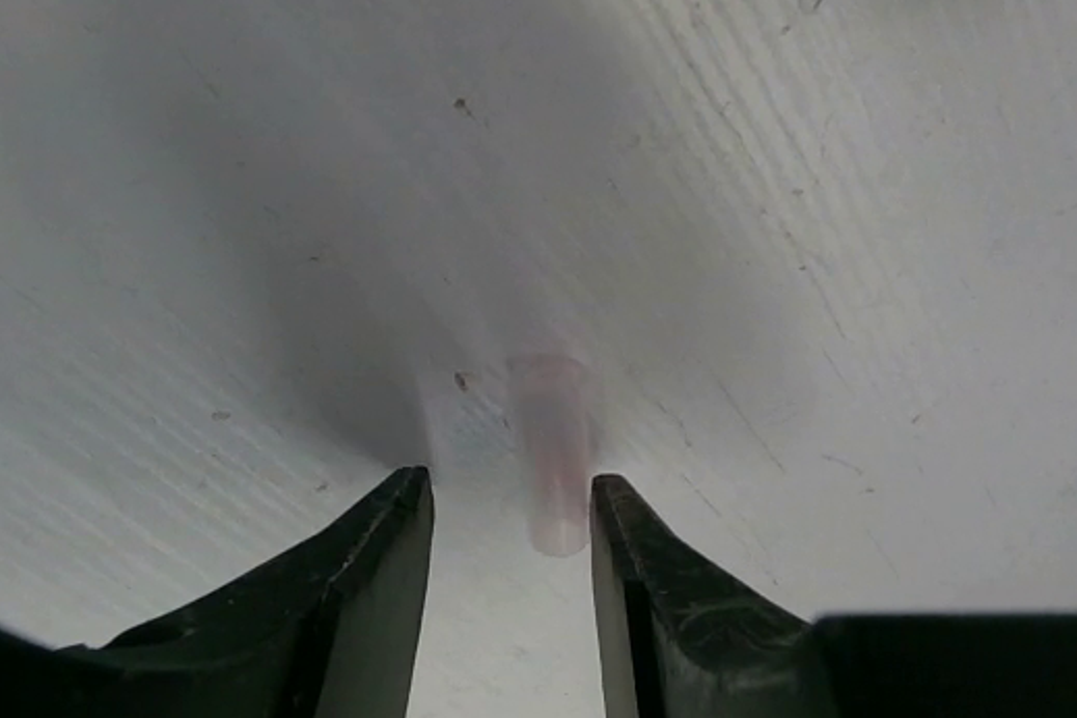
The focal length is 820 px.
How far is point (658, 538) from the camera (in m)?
0.106
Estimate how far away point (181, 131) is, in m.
0.115
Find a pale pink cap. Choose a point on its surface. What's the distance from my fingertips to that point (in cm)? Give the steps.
Where the fingertips would meet: pixel (507, 485), depth ~ 14.9 cm
Pale pink cap: pixel (553, 447), depth ~ 15.4 cm
Forward = object depth - fingertip depth = 15.4 - 14.9 = 0.5 cm
Right of the fingertips ~ 0.8 cm
Down from the fingertips ~ -0.7 cm
Distance = sqrt(forward**2 + right**2 + down**2) = sqrt(0.5**2 + 0.8**2 + (-0.7)**2) = 1.2 cm
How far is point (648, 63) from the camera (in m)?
0.115
